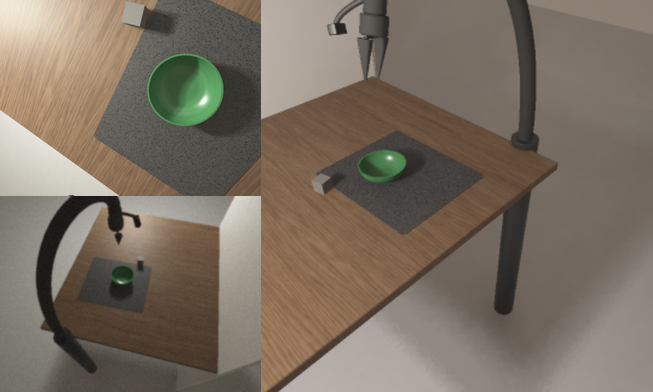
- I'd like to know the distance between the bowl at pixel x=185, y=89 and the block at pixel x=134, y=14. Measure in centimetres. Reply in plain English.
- Straight-line distance, the bowl at pixel x=185, y=89 to the block at pixel x=134, y=14: 17.5 centimetres.
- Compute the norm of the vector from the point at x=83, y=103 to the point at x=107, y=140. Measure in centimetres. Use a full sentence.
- The straight-line distance between the point at x=83, y=103 and the point at x=107, y=140 is 10.9 centimetres.
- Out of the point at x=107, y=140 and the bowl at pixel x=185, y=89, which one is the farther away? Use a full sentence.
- Between the bowl at pixel x=185, y=89 and the point at x=107, y=140, the one that lies farther from the camera is the point at x=107, y=140.
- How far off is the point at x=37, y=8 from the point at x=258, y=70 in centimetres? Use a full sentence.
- The 3D distance between the point at x=258, y=70 and the point at x=37, y=8 comes to 49.5 centimetres.
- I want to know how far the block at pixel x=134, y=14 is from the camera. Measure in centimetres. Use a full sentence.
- In camera coordinates, the block at pixel x=134, y=14 has a depth of 34.5 centimetres.
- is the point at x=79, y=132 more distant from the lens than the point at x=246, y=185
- yes
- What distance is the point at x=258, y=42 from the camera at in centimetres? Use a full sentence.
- The camera sees the point at x=258, y=42 at a depth of 32.8 centimetres.
